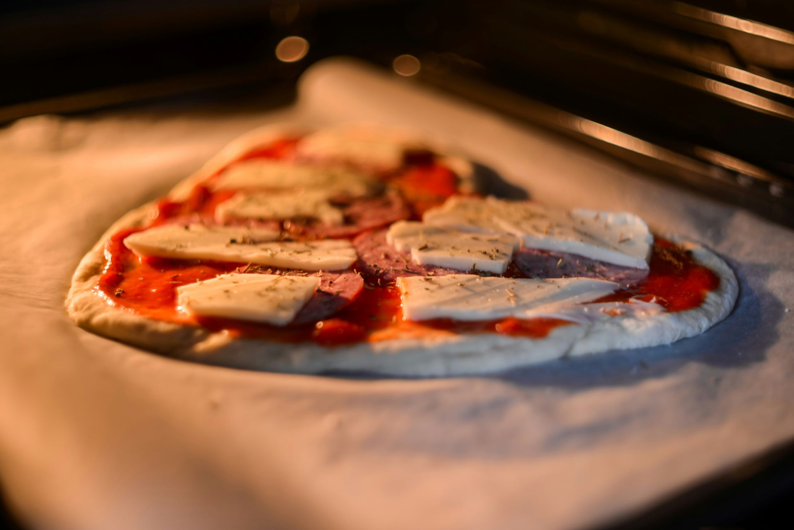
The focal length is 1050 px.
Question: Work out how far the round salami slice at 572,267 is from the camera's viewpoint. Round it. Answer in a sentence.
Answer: The depth of the round salami slice at 572,267 is 42 centimeters.

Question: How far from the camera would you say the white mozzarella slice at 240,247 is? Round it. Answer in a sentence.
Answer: Looking through the camera, the white mozzarella slice at 240,247 is about 43 centimeters away.

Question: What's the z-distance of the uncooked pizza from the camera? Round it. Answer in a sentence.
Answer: As far as I can tell, the uncooked pizza is 42 centimeters from the camera.

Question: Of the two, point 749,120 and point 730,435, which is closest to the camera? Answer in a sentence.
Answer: Between point 749,120 and point 730,435, the one more in the foreground is point 730,435.

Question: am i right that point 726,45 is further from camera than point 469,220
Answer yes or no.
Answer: Yes

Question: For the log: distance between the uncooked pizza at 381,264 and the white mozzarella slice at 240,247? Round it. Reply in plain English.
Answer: Straight-line distance, the uncooked pizza at 381,264 to the white mozzarella slice at 240,247: 6 centimeters.

